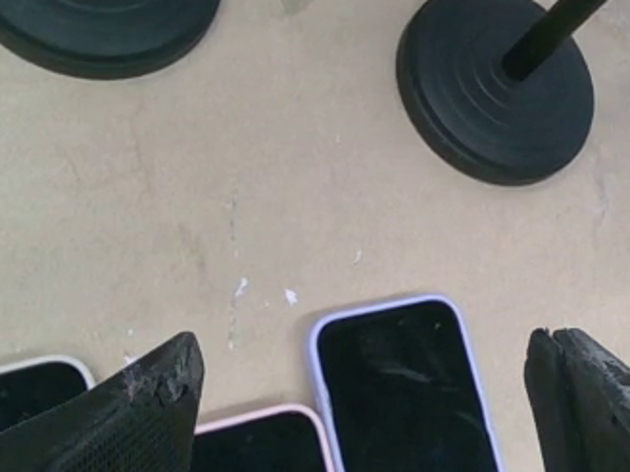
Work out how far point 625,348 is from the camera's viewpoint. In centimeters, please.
Around 41.1cm
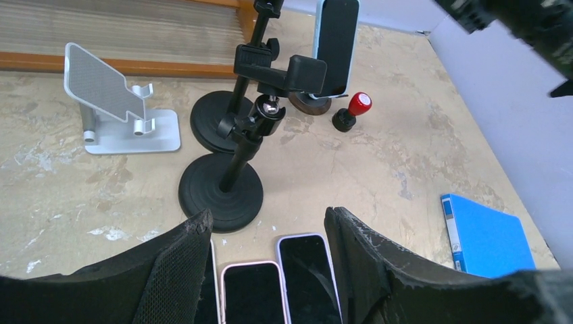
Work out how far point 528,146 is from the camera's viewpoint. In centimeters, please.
Around 69.6cm
